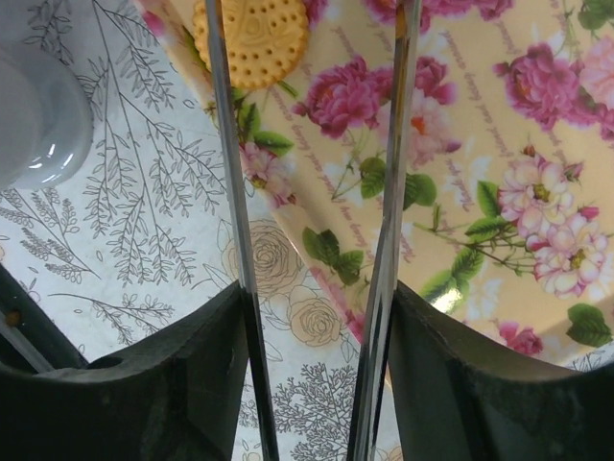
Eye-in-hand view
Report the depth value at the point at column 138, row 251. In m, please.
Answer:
Close to 0.208 m.
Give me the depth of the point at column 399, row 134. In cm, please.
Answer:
The point at column 399, row 134 sits about 18.1 cm away.
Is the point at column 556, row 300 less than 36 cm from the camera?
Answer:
yes
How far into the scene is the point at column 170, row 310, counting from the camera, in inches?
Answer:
About 8.4 in.
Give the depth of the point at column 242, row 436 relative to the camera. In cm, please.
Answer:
Roughly 22.7 cm from the viewpoint.
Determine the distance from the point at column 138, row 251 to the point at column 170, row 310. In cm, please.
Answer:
3.4 cm or so.
